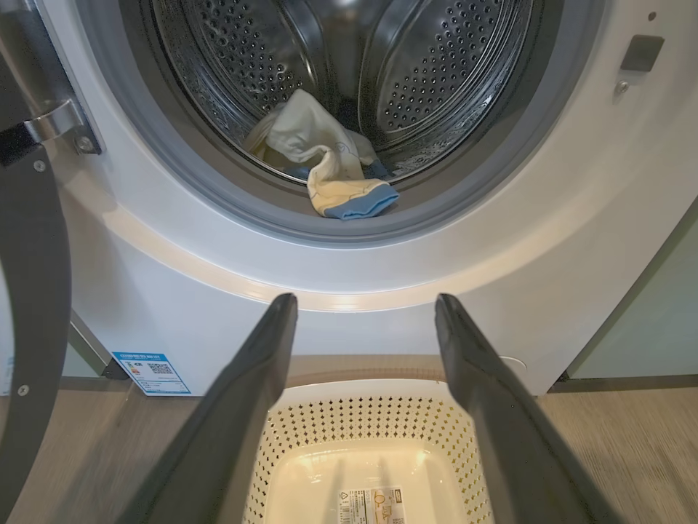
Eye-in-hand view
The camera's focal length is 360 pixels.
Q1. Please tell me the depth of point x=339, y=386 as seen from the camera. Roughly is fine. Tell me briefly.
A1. Somewhere near 428 mm.

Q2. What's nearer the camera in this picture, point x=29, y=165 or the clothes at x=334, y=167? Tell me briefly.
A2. Looks like point x=29, y=165.

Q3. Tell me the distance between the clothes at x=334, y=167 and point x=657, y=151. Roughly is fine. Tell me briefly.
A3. About 285 mm, straight-line.

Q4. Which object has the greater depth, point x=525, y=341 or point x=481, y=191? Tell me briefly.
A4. Point x=525, y=341, it's more distant.

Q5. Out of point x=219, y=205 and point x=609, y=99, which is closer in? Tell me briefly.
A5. Point x=609, y=99 is nearer.

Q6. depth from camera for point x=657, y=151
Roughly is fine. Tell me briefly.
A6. The depth is 241 mm.

